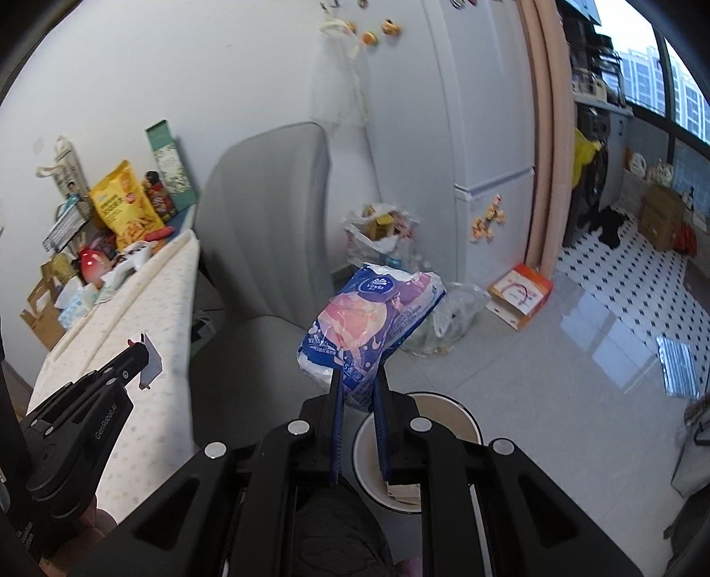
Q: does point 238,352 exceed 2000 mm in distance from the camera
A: no
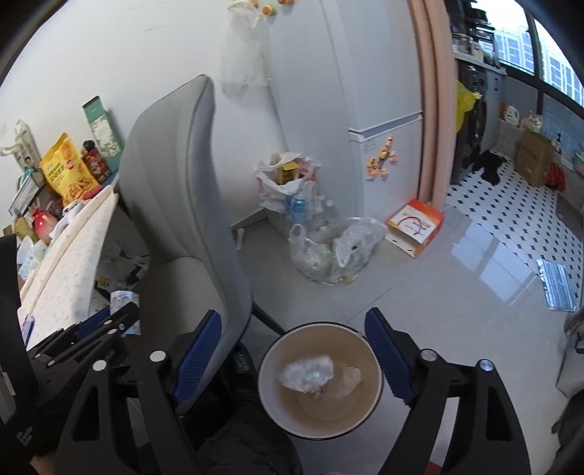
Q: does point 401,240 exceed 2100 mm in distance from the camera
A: no
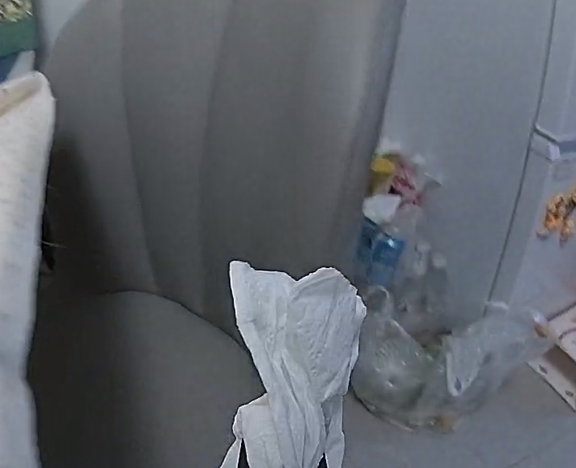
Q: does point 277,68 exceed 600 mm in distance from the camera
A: no
